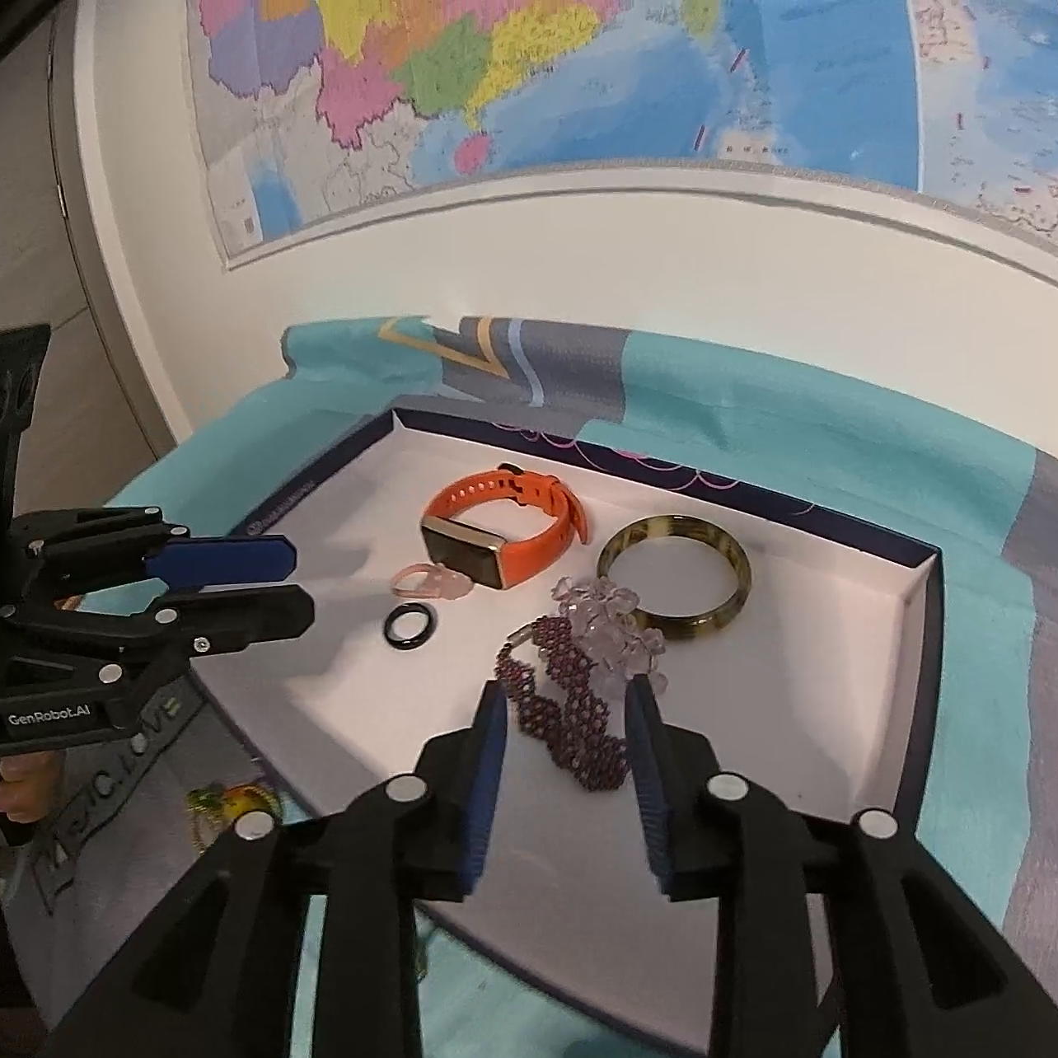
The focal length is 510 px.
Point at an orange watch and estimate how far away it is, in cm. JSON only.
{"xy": [484, 555], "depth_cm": 19.5}
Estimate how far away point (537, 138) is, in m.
0.229
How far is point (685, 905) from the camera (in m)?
0.116
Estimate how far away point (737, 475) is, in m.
0.259
